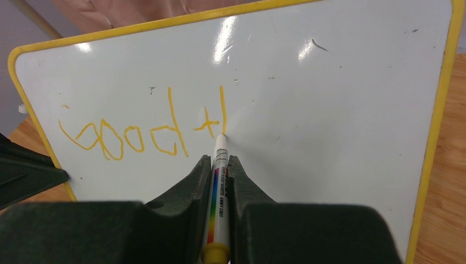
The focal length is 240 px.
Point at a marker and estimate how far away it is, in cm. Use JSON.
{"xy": [216, 249], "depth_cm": 7.5}
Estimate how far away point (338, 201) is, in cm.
19.8
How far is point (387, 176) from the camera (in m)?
0.180
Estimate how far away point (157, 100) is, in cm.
19.7
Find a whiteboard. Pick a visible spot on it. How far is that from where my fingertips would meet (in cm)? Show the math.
Where the fingertips would meet: at (221, 161), depth ≈ 14.9 cm
Whiteboard: at (321, 68), depth ≈ 16.2 cm
Ahead = object depth - fingertip depth = 16.2 - 14.9 = 1.3 cm
Right of the fingertips ≈ 6.8 cm
Down from the fingertips ≈ -6.2 cm
Straight-line distance = √(ahead² + right² + down²) = √(1.3² + 6.8² + (-6.2)²) = 9.3 cm
